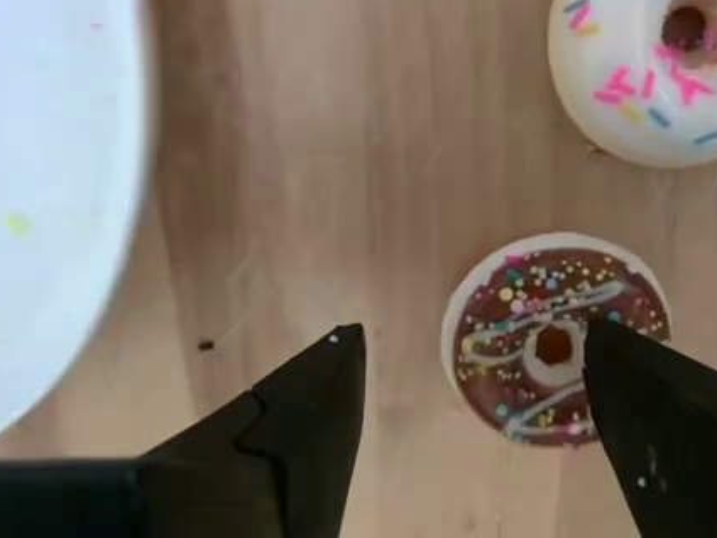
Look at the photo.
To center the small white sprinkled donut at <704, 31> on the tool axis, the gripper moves 4.4 cm right and 5.7 cm up.
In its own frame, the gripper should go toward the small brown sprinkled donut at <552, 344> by 1.7 cm right and 0.3 cm down.
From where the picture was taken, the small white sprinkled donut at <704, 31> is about 10.2 cm away.
